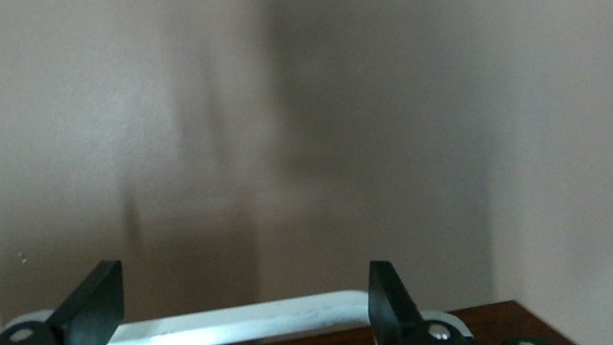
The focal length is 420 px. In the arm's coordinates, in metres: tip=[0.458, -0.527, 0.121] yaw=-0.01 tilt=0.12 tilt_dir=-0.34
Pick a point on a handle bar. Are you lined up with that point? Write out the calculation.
Handle bar: at (248, 327)
Going straight down, the gripper lands at: (237, 180)
Offset right in the picture ~ 0.000 m
Offset up in the picture ~ -0.023 m
Picture right, in the arm's axes = (cos(yaw), sin(yaw)) = (cos(-0.01), sin(-0.01)) = (1.000, -0.010)
Picture up, in the arm's axes = (-sin(yaw), cos(yaw)) = (0.010, 1.000)
Move = offset right * picture right + offset up * picture up = 0.000 * (1.000, -0.010) + (-0.023) * (0.010, 1.000) = (0.000, -0.023) m
Goal = tip + move = (0.458, -0.527) + (0.000, -0.023) = (0.458, -0.550) m
Distance to move = sqrt(0.000**2 + (-0.023)**2) = 0.023 m
Lined up (within 0.02 m)? 0.023 >= 0.02, so no
